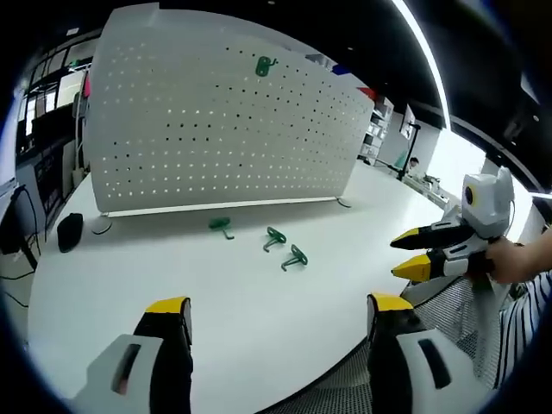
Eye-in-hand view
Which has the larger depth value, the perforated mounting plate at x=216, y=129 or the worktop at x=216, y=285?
the perforated mounting plate
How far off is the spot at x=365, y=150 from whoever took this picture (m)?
3.728 meters
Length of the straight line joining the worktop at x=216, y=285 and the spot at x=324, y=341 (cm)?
16.6 centimeters
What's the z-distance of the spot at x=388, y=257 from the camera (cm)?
38.3 centimeters
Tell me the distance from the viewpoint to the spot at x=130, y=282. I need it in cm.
17.9 centimeters
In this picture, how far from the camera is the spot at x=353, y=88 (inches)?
15.2 inches
